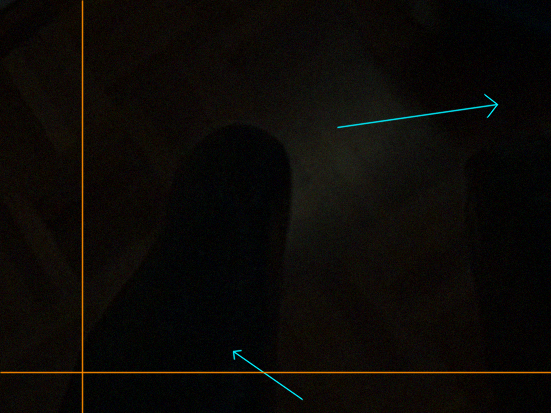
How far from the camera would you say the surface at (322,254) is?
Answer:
70.4 centimetres
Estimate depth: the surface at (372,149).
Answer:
69.7 centimetres
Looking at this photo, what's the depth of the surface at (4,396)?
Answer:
75.4 centimetres
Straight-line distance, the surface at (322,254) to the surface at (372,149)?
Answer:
11.2 centimetres
